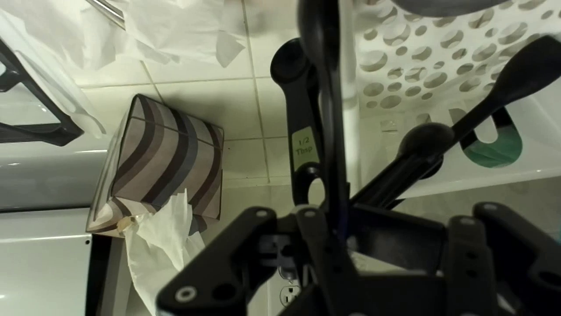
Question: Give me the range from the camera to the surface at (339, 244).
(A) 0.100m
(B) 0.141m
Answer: A

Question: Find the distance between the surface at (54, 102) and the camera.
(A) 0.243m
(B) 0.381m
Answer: B

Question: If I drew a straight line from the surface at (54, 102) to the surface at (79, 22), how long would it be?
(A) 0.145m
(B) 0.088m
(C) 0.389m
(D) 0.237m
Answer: A

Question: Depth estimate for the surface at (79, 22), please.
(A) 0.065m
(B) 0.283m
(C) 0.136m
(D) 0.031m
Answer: B

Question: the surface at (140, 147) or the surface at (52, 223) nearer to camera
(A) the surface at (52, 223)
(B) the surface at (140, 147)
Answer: B

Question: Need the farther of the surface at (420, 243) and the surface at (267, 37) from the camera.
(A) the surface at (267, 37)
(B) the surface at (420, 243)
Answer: A

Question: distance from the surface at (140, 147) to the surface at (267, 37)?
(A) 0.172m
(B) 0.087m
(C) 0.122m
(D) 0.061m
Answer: A

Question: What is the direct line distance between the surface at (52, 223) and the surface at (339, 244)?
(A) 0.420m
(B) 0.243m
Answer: A

